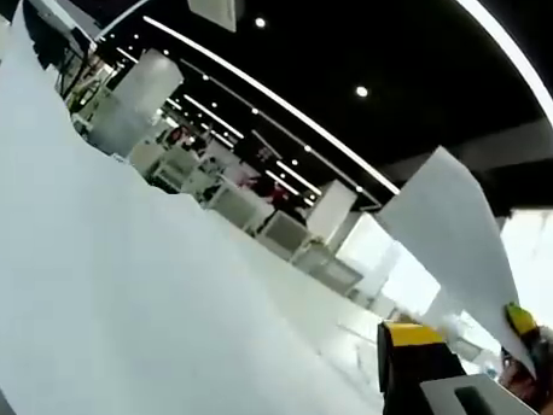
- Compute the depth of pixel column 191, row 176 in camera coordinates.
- ~336.1 cm
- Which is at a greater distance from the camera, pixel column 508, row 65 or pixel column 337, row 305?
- Pixel column 508, row 65
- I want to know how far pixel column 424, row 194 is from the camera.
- ~22.8 cm
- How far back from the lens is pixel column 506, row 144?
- ~170.6 cm
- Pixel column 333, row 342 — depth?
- ~38.3 cm
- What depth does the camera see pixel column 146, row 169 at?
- ~316.7 cm
